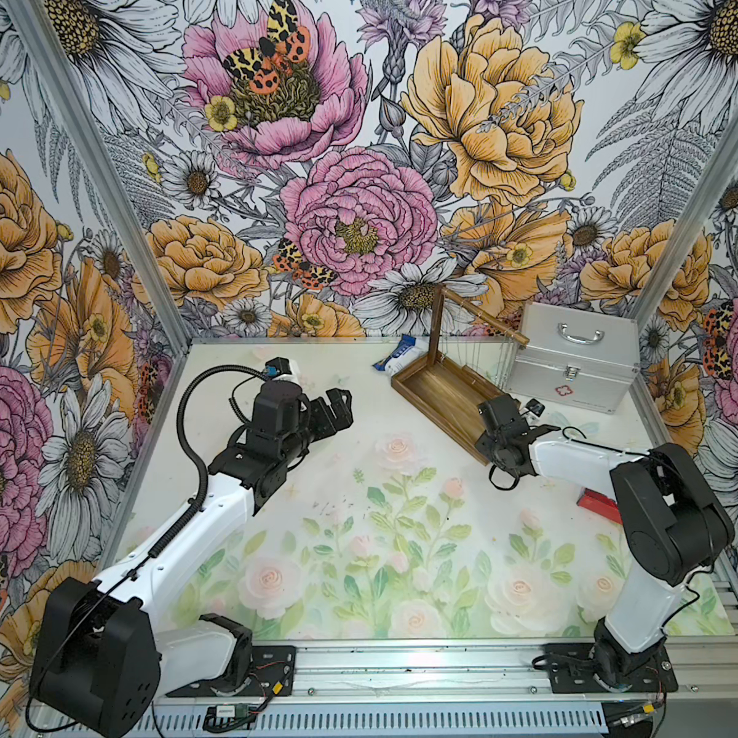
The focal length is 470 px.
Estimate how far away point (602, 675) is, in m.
0.72
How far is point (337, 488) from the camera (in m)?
0.97
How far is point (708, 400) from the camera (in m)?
0.98
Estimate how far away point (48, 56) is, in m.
0.75
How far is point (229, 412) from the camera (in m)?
0.73
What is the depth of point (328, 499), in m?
0.96
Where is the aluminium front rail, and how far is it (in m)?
(351, 671), 0.769 m
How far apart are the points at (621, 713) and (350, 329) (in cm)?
96.7
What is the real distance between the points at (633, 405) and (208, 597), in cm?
100.0
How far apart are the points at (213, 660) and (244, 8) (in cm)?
96.2
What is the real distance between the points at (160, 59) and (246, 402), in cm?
67.7
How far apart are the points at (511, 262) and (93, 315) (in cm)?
89.6
